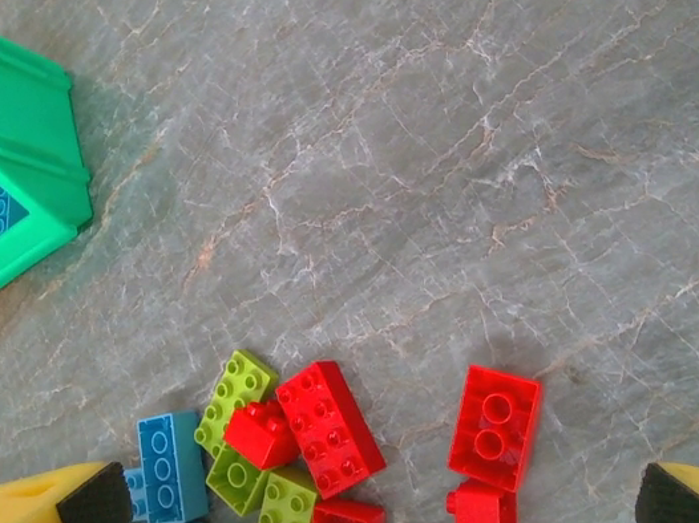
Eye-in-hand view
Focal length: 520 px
Prompt: Going by the image alone, is the blue brick at column 172, row 465 on the right or the left of the red lego at column 335, row 438? Format: JSON
Response: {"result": "left"}

Prompt: Is a gripper opening of 8.7 centimeters too small to fit around the red lego at column 335, row 438? Format: JSON
Response: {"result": false}

